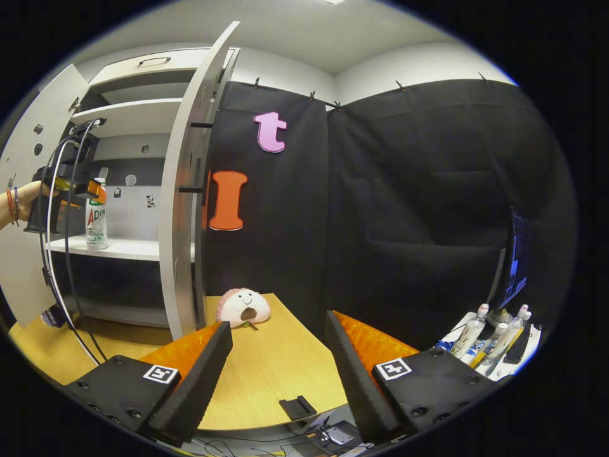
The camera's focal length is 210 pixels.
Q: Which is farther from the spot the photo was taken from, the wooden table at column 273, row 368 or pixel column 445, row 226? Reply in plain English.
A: Of the two, the wooden table at column 273, row 368 and pixel column 445, row 226, the farther is pixel column 445, row 226.
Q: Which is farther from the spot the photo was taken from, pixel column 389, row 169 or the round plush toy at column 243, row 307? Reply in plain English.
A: Of the two, pixel column 389, row 169 and the round plush toy at column 243, row 307, the farther is pixel column 389, row 169.
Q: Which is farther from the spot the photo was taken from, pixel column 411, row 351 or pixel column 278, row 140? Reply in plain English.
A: Of the two, pixel column 411, row 351 and pixel column 278, row 140, the farther is pixel column 278, row 140.
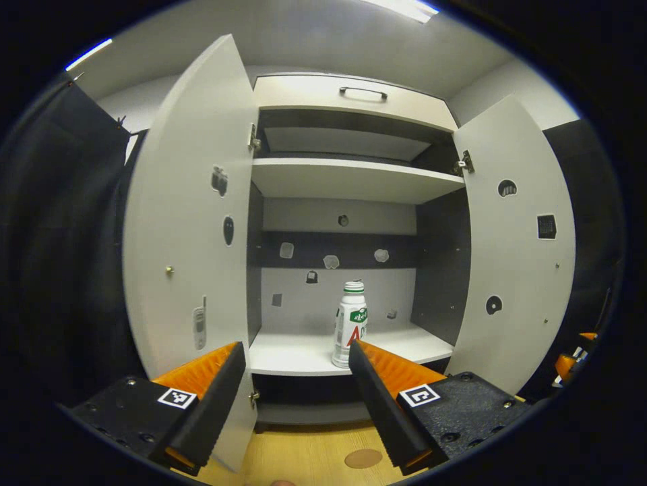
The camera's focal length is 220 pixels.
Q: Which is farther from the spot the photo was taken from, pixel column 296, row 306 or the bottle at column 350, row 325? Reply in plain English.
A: Of the two, pixel column 296, row 306 and the bottle at column 350, row 325, the farther is pixel column 296, row 306.
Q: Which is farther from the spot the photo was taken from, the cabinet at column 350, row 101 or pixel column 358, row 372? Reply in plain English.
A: Of the two, the cabinet at column 350, row 101 and pixel column 358, row 372, the farther is the cabinet at column 350, row 101.
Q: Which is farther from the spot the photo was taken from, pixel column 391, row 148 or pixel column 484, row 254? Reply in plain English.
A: Of the two, pixel column 391, row 148 and pixel column 484, row 254, the farther is pixel column 391, row 148.
